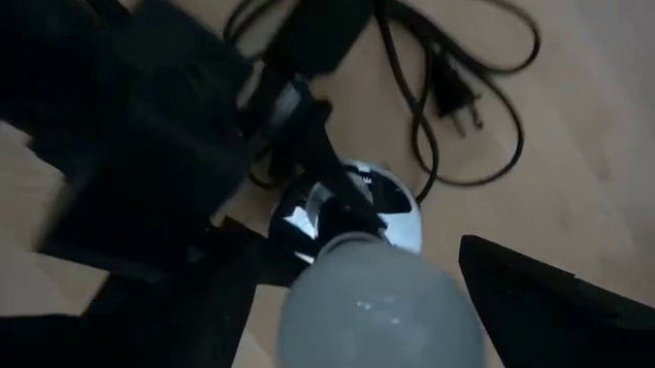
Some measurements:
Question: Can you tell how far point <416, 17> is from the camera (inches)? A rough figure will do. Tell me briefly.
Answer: 8 inches, roughly.

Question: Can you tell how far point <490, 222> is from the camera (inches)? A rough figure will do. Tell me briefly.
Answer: 9 inches, roughly.

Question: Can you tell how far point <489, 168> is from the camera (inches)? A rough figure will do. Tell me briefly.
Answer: 9 inches, roughly.

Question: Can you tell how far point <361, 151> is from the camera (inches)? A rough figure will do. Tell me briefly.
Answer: 9 inches, roughly.

